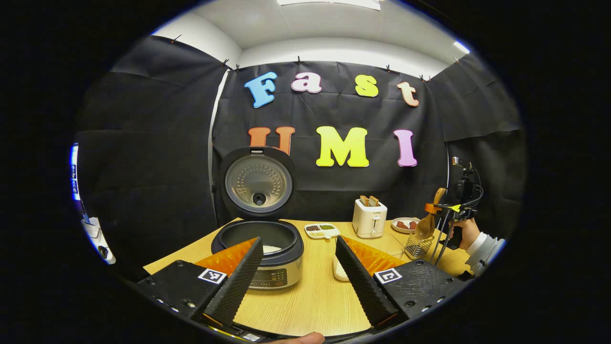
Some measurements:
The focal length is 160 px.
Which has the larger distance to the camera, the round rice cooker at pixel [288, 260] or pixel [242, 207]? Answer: Pixel [242, 207]
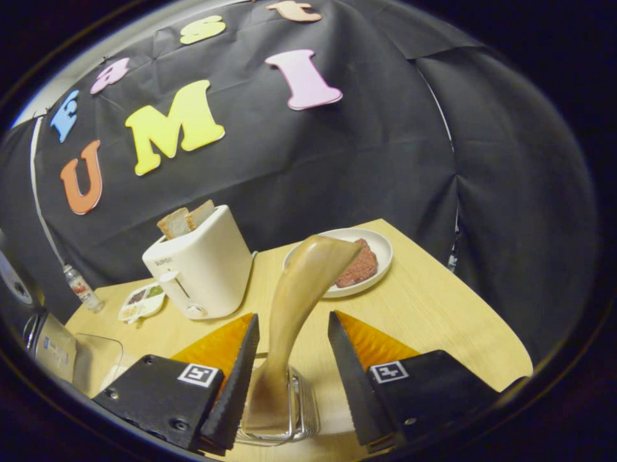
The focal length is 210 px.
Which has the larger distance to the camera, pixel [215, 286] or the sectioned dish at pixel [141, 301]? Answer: The sectioned dish at pixel [141, 301]
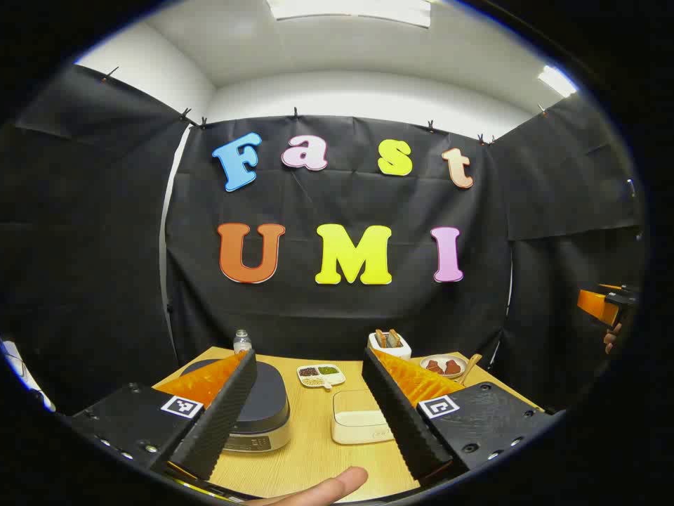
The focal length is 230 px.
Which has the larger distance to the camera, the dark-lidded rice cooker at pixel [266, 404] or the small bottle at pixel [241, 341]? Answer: The small bottle
